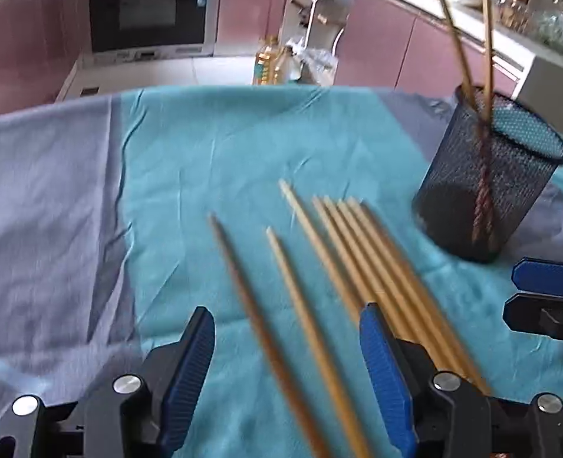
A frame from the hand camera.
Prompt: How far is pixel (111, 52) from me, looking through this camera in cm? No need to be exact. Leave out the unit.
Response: 189

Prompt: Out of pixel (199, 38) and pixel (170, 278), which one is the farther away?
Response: pixel (199, 38)

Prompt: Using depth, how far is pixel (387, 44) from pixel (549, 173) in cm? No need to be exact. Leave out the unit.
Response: 103

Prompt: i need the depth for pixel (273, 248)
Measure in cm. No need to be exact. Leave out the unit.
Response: 21

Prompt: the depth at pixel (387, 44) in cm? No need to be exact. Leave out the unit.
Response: 101

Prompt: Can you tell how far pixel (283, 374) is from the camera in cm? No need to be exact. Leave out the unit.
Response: 16

